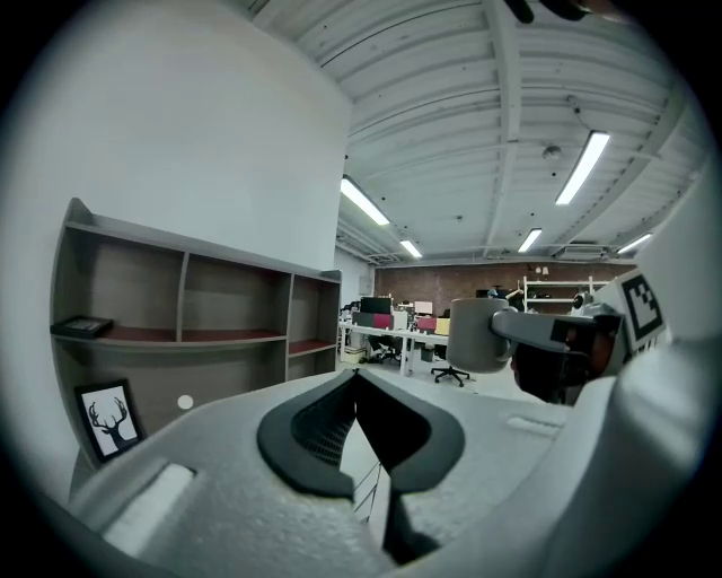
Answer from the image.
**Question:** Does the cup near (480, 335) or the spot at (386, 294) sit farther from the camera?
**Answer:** The spot at (386, 294).

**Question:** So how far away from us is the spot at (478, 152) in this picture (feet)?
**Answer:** 4.5 feet.

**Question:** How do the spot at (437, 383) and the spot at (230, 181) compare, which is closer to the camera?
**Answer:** The spot at (230, 181).

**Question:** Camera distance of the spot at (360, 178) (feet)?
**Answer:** 6.7 feet.

